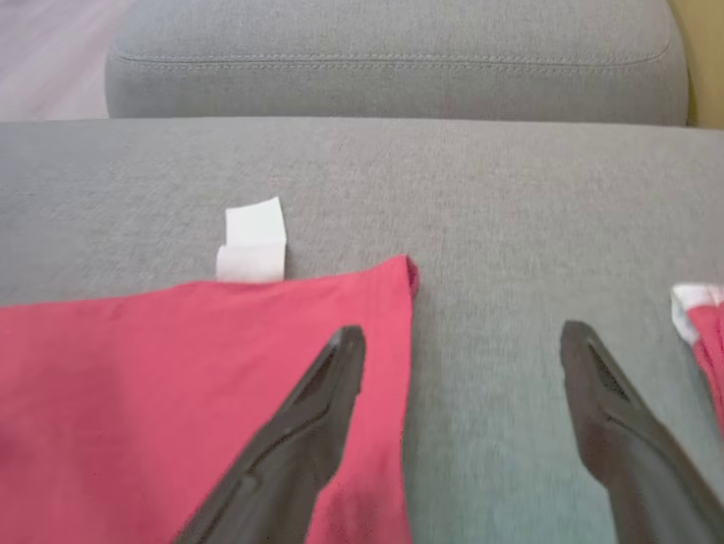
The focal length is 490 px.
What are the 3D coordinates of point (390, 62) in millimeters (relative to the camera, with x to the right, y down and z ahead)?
(25, -172, 411)

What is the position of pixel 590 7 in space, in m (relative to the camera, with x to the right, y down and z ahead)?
(0.197, -0.231, 0.400)

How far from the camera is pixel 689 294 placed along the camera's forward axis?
16.2cm

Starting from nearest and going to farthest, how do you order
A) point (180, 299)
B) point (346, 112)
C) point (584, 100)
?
point (180, 299), point (584, 100), point (346, 112)

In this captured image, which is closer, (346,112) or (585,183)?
(585,183)

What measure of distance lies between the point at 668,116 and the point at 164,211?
0.399m

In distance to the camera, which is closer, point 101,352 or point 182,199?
point 101,352

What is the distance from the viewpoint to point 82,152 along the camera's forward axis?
1.005 feet

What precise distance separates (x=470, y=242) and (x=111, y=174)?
0.194 m

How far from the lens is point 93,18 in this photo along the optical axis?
1.384 meters

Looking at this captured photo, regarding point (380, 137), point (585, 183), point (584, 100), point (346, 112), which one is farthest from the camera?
point (346, 112)

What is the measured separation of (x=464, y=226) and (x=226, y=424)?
12.6 centimetres

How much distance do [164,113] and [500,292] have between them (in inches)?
15.41

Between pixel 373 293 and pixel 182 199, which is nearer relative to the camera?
pixel 373 293

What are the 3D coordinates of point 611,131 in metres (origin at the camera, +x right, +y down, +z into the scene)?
(0.151, -0.087, 0.277)

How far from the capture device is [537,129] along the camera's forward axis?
28.5 cm

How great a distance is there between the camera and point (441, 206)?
0.759 feet

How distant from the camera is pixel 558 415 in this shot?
0.153 meters

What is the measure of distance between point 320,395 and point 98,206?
0.711 ft

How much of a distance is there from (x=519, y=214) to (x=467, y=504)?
0.436 ft

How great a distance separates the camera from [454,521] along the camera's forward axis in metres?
0.138

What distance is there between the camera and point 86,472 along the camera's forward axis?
15.6 centimetres

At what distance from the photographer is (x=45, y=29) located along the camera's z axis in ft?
4.539
